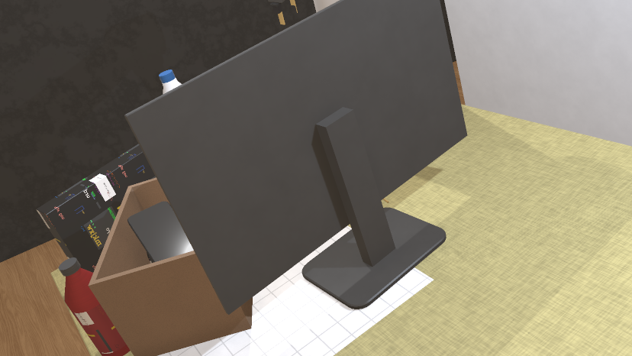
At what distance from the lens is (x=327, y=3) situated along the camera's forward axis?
1.099m

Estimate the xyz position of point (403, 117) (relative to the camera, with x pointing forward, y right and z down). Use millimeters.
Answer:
(1006, 145, -101)

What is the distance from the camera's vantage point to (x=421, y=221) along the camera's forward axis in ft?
3.523

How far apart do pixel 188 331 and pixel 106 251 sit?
0.614 feet

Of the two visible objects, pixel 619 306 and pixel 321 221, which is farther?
pixel 321 221

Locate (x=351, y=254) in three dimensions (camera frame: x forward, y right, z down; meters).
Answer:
(1.058, 0.062, 0.132)

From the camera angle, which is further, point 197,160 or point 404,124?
point 404,124

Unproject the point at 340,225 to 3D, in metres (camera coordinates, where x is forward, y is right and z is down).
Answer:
(0.982, 0.040, 0.077)

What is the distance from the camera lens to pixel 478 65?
6.980ft

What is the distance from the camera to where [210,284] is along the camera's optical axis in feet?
3.086

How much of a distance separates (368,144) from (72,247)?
62.6 centimetres

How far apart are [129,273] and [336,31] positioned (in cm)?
47.6

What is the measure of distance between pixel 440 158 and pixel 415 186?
103 millimetres

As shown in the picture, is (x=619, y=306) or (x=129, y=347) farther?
(x=129, y=347)

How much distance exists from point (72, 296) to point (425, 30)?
2.326 feet

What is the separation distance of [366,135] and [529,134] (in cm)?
43.5

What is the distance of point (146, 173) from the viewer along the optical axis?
1.271 m

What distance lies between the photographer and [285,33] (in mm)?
832

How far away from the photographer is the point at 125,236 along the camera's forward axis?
1.084 metres

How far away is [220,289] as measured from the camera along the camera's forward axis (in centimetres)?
87.3

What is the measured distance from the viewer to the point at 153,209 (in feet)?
3.532
